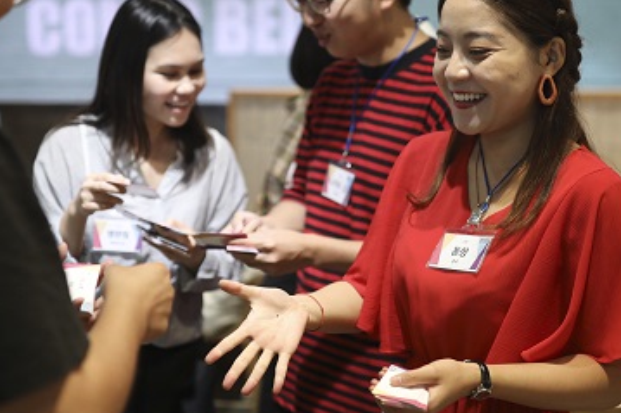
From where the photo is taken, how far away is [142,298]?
1232mm

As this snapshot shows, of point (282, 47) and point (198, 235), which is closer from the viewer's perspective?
point (198, 235)

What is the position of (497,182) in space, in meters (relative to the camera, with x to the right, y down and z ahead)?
(0.31, -0.04, 1.68)

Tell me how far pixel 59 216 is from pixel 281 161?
0.69 metres

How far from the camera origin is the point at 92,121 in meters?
2.53

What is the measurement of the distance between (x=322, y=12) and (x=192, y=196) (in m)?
0.63

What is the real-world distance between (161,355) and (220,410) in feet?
7.32

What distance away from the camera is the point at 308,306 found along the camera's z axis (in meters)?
1.74

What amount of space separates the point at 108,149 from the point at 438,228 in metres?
1.09

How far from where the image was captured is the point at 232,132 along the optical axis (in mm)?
5034

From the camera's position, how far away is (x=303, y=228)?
7.77ft

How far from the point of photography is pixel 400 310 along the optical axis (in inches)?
68.3

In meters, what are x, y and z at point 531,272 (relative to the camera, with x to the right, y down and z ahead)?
(0.33, 0.10, 1.55)

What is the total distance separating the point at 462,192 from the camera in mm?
1710

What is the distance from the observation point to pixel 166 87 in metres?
2.46

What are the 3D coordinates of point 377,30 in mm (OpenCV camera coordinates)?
(144, -378, 2174)

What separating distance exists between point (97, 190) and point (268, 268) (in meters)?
0.42

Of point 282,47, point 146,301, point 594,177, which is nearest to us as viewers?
point 146,301

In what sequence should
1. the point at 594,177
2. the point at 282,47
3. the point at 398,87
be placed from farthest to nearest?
the point at 282,47
the point at 398,87
the point at 594,177

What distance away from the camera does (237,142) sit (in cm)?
504

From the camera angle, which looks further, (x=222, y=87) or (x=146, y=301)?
(x=222, y=87)

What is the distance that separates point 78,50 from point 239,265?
313 cm

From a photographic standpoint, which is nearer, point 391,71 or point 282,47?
point 391,71
